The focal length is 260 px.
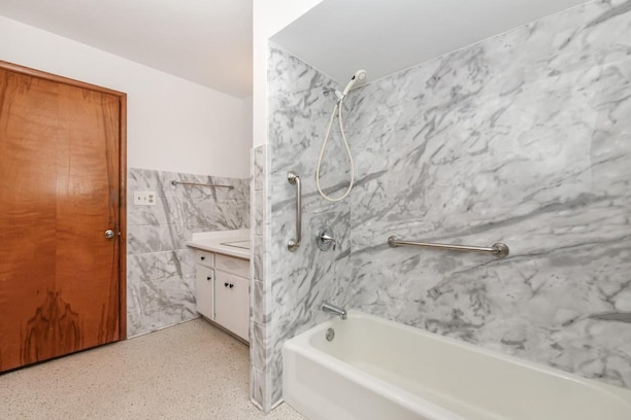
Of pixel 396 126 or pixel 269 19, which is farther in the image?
pixel 396 126

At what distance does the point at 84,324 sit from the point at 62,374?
33 cm

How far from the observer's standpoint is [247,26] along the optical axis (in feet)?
5.92

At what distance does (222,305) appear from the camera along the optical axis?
6.97 ft

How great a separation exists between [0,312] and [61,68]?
171 centimetres

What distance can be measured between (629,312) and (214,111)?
10.8ft

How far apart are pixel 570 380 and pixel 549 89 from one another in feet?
4.33

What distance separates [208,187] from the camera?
2.70 metres

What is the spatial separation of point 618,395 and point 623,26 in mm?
1521

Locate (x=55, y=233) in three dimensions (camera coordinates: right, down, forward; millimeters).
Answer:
(-1831, 165, 1832)

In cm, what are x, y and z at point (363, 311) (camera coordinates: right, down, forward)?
(35, 74, 184)

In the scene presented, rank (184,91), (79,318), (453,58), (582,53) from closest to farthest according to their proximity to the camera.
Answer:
(582,53), (453,58), (79,318), (184,91)

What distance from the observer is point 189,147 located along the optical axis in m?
2.56

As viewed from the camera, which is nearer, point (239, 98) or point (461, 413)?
point (461, 413)

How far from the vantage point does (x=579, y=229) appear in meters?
1.12

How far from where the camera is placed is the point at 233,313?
2.01 metres

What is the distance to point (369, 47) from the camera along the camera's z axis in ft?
4.70

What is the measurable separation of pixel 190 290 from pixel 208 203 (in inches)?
34.7

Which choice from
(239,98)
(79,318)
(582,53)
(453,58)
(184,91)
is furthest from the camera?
(239,98)

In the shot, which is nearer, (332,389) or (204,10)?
(332,389)

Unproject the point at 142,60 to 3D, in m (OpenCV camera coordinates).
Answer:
(-1.47, -1.28, 2.22)

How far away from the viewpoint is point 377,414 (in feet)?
3.41

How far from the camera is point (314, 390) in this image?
128 centimetres
